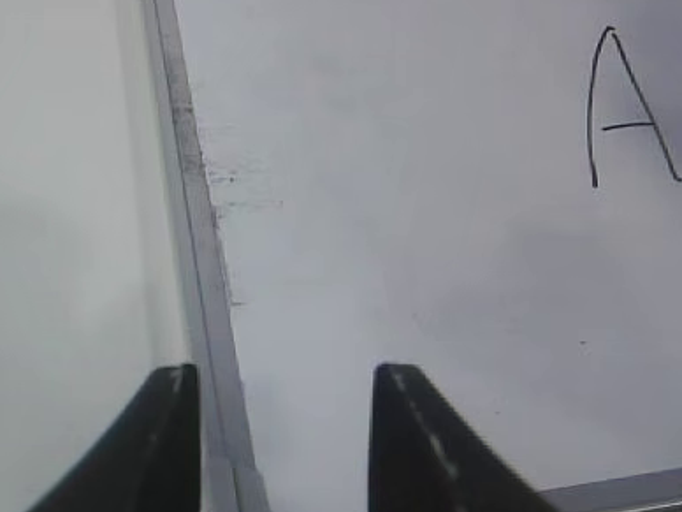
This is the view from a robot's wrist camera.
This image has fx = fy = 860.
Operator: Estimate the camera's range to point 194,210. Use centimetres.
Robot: Maybe 38.3 centimetres.
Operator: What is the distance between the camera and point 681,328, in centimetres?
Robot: Roughly 38.0 centimetres.
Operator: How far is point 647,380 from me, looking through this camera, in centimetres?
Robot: Roughly 36.3 centimetres.
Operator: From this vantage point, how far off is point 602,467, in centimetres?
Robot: Maybe 33.9 centimetres.
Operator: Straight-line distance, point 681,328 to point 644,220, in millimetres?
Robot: About 56 millimetres, straight-line.
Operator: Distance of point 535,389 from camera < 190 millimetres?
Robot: no
